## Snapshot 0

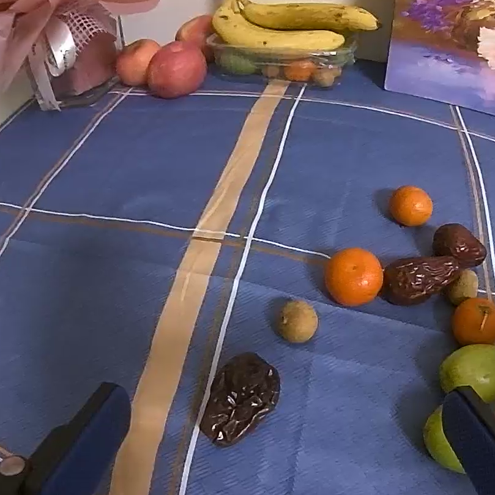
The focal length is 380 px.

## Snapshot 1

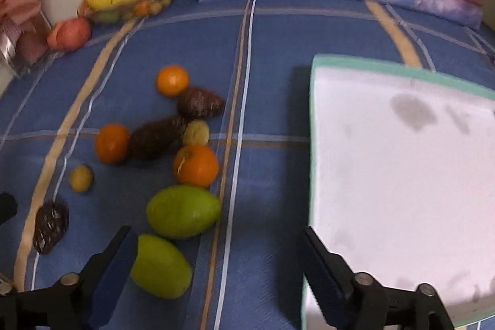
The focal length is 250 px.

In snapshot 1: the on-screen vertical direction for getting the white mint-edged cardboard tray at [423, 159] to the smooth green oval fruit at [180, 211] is down
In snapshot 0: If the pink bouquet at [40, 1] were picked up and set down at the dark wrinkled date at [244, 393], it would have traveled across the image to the right.
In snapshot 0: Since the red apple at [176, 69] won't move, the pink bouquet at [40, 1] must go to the right in the image to meet it.
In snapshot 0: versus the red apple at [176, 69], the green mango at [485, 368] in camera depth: closer
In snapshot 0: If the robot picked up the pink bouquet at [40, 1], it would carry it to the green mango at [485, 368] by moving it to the right in the frame.
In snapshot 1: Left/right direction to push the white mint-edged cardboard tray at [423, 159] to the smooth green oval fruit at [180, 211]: left.
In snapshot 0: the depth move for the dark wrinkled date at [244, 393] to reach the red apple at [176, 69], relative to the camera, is farther
